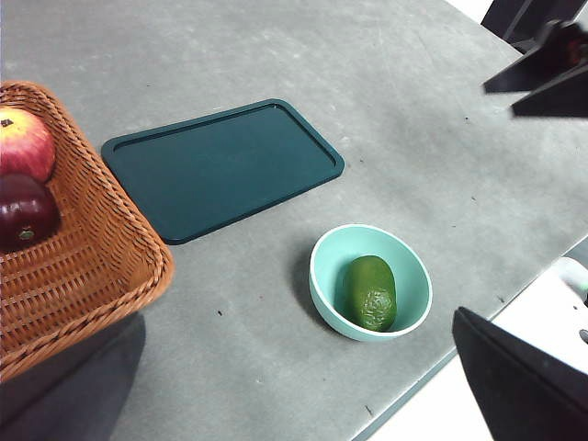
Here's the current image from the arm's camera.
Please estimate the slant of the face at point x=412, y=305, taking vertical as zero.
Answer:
32°.
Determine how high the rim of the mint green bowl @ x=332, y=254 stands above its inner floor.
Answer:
4 centimeters.
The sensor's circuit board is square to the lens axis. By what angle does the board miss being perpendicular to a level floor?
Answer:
49°.
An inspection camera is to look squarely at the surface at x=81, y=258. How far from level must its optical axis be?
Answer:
89°.
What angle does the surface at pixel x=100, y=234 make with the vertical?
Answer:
23°.
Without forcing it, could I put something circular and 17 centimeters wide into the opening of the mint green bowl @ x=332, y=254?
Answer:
Nope.
